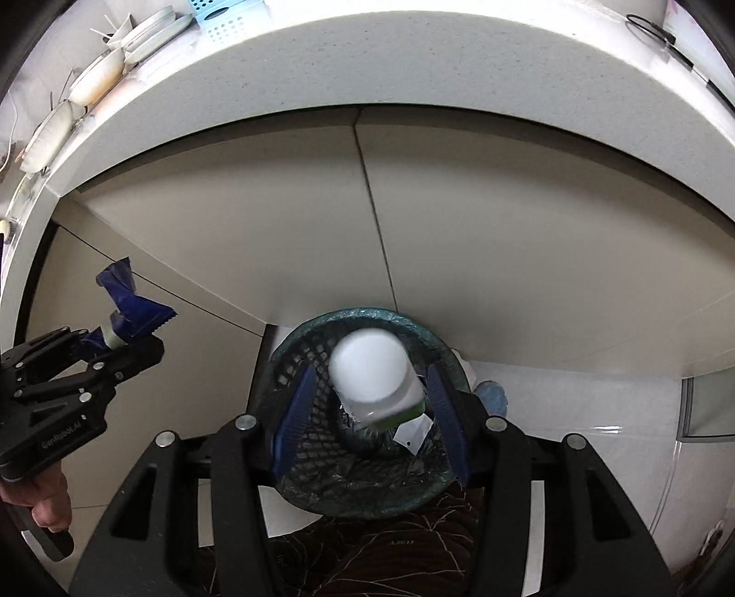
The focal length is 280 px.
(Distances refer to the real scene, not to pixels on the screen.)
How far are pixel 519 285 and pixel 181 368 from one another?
638 millimetres

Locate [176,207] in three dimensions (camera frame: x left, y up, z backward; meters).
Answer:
(0.194, 0.090, -0.217)

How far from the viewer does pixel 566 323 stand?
0.299 meters

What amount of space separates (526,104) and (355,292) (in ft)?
0.992

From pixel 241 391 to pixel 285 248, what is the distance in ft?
2.108

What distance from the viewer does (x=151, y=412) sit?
16.14 inches

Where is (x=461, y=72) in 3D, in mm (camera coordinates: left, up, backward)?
(-28, 72, -65)

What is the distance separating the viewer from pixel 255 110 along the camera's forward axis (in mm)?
93

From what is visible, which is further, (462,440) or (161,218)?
(161,218)

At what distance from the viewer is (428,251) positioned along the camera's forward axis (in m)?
0.224

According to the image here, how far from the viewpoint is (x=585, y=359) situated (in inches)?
18.26

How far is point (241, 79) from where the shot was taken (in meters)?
0.076

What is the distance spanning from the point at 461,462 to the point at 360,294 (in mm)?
302

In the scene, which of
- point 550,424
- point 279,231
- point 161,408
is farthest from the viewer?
point 550,424

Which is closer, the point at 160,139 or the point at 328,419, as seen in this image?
the point at 160,139

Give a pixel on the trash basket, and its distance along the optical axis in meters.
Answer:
(325, 467), 0.372 meters

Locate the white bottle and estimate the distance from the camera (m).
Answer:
(375,377), 0.097 m

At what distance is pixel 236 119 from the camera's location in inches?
3.84

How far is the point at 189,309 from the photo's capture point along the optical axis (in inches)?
20.28
